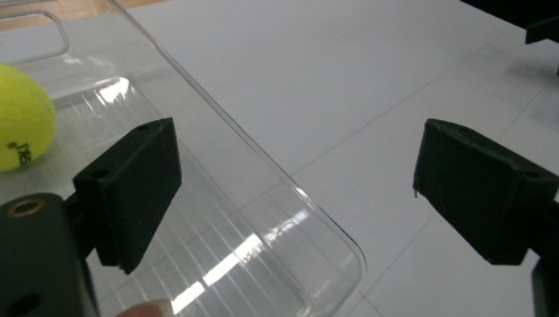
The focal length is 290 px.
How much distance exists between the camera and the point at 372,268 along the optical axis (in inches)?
7.11

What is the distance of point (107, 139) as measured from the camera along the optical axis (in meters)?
0.214

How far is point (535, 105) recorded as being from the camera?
341mm

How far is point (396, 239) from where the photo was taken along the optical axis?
196mm

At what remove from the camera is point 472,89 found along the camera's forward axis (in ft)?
1.118

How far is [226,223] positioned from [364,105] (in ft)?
0.608

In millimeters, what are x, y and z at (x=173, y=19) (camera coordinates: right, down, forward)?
(-126, -167, 341)

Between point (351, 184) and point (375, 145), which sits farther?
point (375, 145)

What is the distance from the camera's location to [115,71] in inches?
10.41

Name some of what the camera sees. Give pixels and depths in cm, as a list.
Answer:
- ball (23, 119): 16.2 cm

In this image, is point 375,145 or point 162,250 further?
point 375,145

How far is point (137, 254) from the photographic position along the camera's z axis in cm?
7.2

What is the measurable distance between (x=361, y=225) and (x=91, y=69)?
10.73 inches

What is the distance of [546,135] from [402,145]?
18.2 cm

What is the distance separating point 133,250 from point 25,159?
15.6 centimetres

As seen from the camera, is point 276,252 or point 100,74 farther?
point 100,74

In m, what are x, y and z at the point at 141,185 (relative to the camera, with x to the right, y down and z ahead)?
(-0.036, 0.007, 0.075)

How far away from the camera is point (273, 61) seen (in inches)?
12.30
